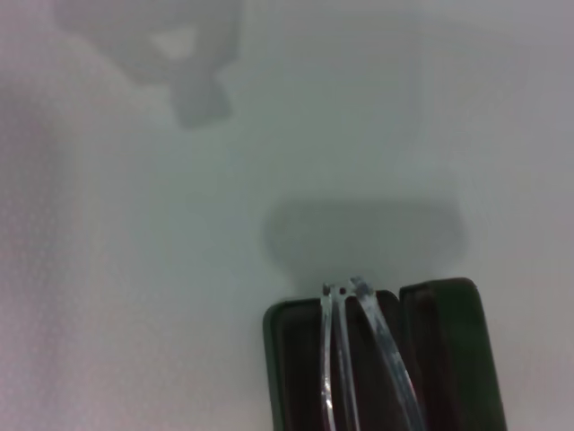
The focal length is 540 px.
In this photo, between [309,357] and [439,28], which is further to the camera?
[439,28]

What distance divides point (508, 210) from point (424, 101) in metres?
0.076

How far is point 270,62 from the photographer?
0.916 ft

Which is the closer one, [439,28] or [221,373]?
[221,373]

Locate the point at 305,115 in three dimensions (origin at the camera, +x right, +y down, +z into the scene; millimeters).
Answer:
(6, -52, 279)

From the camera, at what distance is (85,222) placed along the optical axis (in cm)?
23.6

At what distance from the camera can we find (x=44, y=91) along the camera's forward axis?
24.3cm

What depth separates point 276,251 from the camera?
258 mm

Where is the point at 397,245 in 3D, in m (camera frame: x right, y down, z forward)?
(0.054, 0.015, 0.279)

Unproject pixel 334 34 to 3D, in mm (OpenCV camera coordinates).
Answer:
(22, -98, 294)

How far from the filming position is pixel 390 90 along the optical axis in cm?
29.7

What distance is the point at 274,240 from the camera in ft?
0.851

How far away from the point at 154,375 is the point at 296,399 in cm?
6.1

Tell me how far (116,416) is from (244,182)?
0.115 metres

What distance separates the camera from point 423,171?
292 millimetres

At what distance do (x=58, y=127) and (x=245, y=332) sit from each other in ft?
0.403

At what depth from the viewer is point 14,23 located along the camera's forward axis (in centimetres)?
24.6

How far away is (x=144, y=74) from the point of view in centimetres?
25.8

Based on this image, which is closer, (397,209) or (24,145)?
(24,145)

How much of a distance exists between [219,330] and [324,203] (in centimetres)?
8.0

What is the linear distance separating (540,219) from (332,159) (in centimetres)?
12.6
